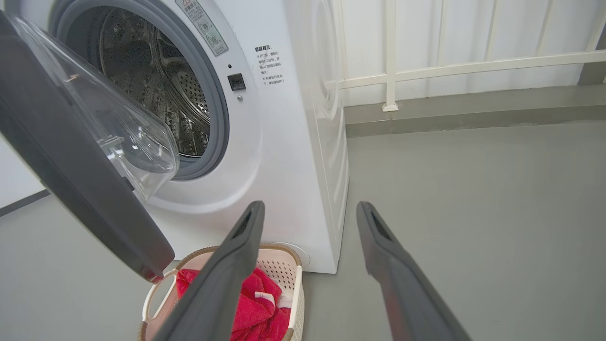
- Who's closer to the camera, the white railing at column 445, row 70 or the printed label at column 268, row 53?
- The printed label
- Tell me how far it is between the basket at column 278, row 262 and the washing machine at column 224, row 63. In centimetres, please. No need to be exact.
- Approx. 40 cm
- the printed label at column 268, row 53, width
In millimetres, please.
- Approx. 31 mm
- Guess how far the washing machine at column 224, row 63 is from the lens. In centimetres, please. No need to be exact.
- Approx. 33 cm
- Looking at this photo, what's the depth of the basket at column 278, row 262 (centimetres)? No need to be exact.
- Approx. 51 cm
